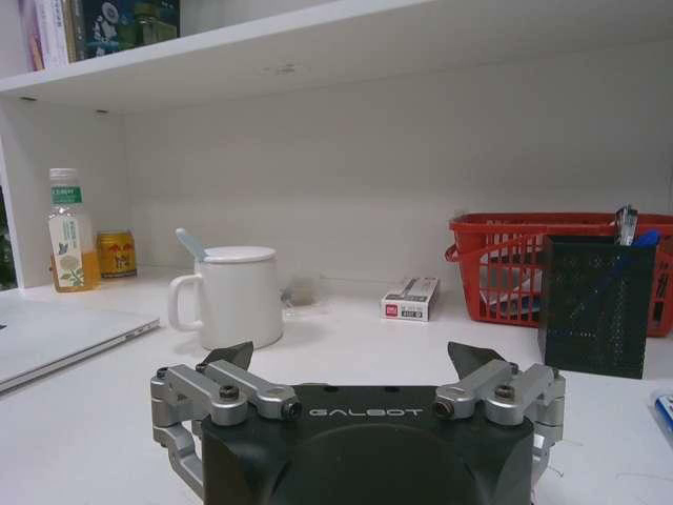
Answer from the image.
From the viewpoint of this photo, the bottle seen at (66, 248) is 26.4 in away.
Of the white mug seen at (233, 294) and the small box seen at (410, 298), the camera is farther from the small box.
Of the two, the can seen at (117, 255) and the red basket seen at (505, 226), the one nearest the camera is the red basket.
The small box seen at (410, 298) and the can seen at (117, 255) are 21.8 in apart.
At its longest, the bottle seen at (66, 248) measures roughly 8.0 in.
